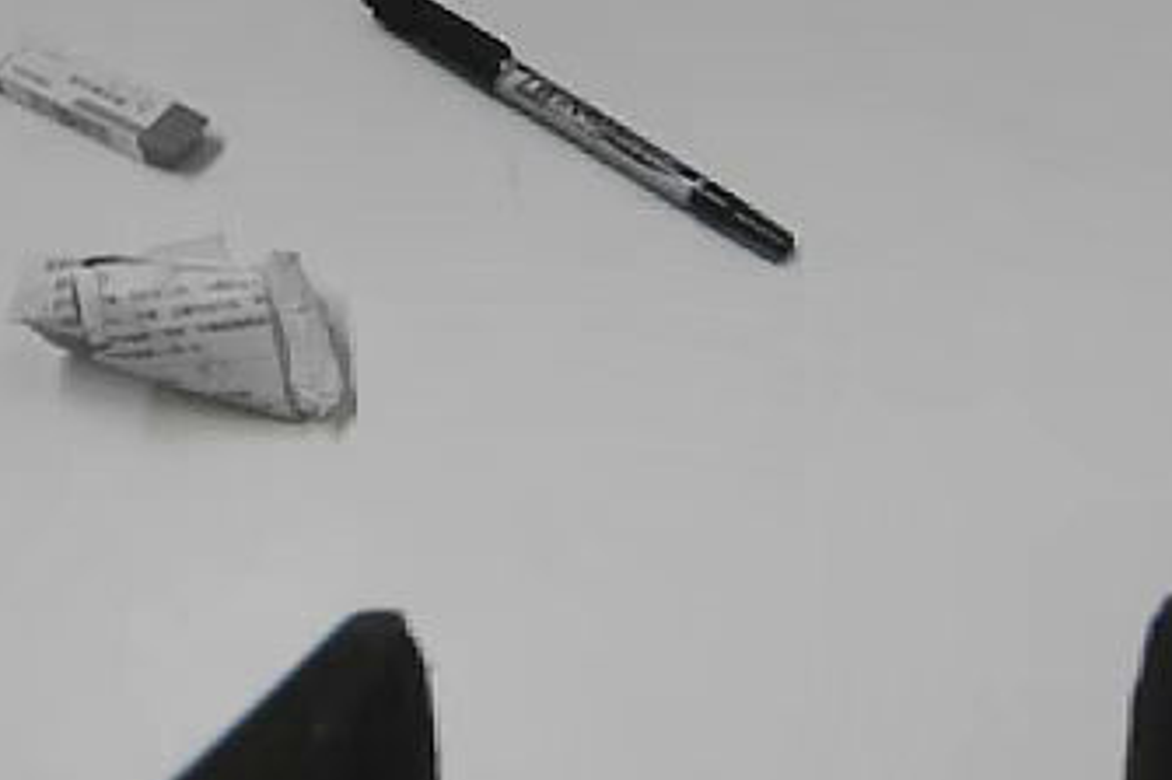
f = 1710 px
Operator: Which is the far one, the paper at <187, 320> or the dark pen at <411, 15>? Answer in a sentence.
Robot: When the paper at <187, 320> and the dark pen at <411, 15> are compared by camera distance, the farther is the dark pen.
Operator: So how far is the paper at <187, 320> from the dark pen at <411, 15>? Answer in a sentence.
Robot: In the real scene, the paper at <187, 320> and the dark pen at <411, 15> are separated by 0.119 metres, point to point.
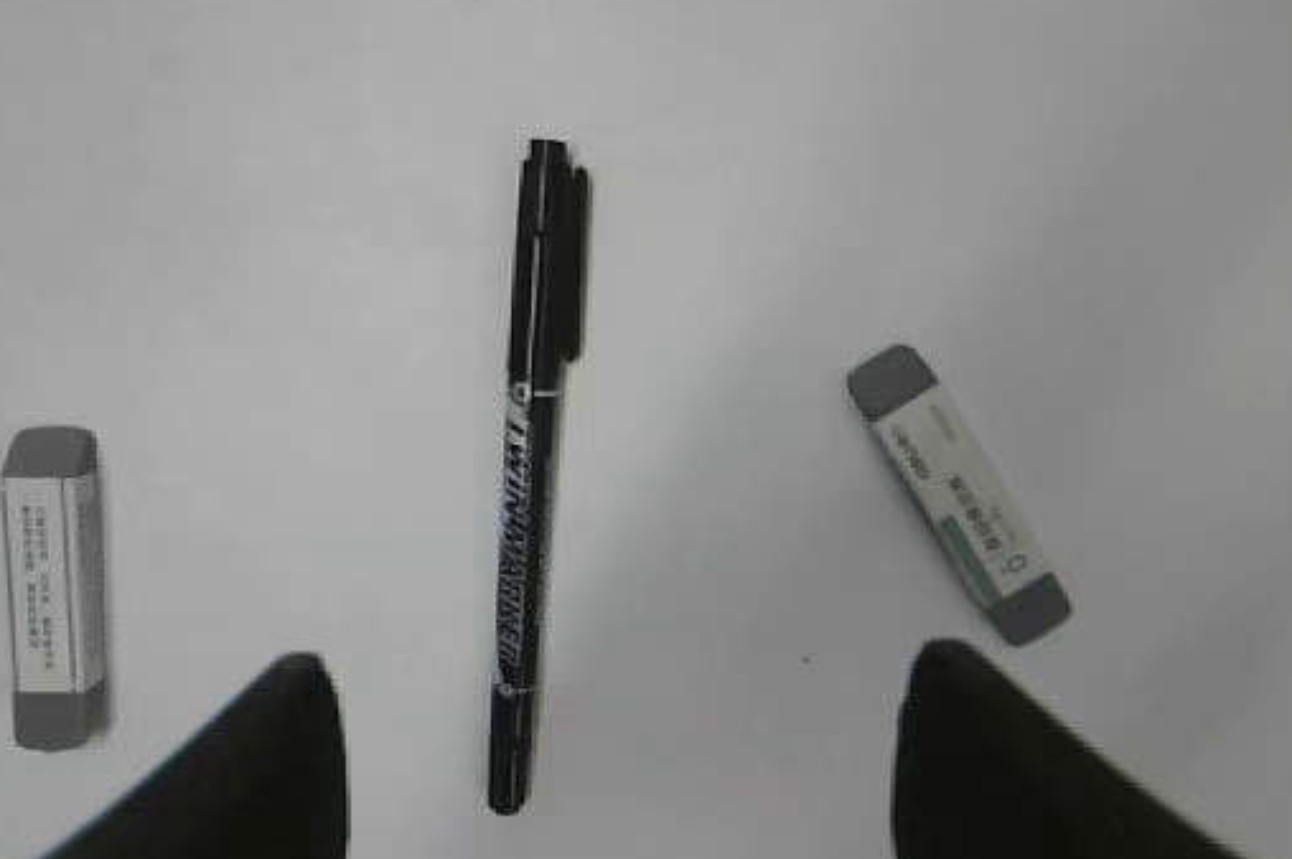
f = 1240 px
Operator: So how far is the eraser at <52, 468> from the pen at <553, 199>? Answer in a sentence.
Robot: In the real scene, the eraser at <52, 468> and the pen at <553, 199> are separated by 0.114 metres, point to point.
